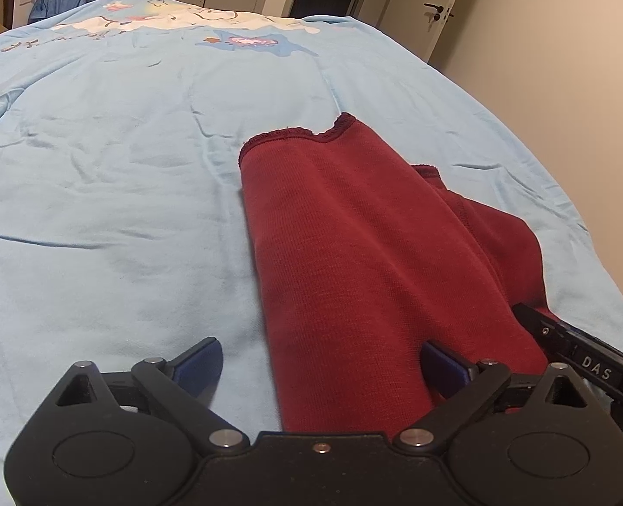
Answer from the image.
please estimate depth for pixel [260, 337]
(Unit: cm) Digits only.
15.3

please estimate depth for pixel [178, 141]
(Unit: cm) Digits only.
25.4

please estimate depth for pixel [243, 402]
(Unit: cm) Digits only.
12.9

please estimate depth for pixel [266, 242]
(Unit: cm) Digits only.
15.6

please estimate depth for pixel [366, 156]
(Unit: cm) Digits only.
20.6

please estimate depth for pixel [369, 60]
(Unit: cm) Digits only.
68.1

